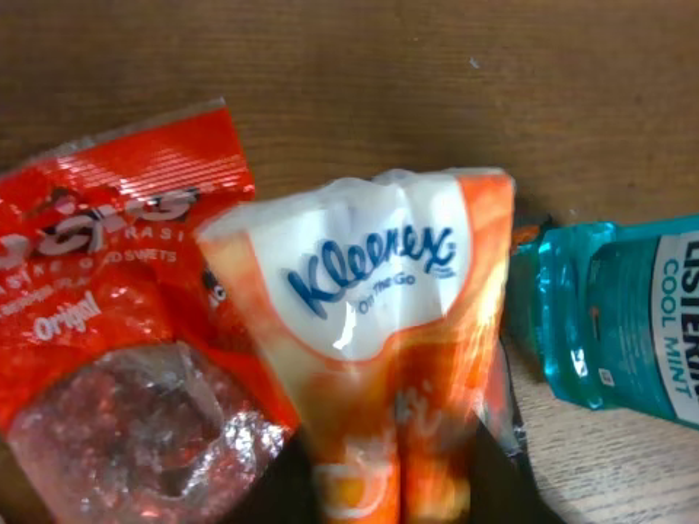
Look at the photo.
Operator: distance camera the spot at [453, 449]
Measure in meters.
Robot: approx. 0.072 metres
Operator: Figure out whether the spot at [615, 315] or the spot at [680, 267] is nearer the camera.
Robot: the spot at [680, 267]
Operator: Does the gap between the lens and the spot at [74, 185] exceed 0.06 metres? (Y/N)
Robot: Y
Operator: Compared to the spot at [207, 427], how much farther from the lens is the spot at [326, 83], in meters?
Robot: approx. 0.062 metres
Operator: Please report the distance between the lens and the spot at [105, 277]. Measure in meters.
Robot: approx. 0.141 metres
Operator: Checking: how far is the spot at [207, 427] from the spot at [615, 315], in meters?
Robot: approx. 0.134 metres
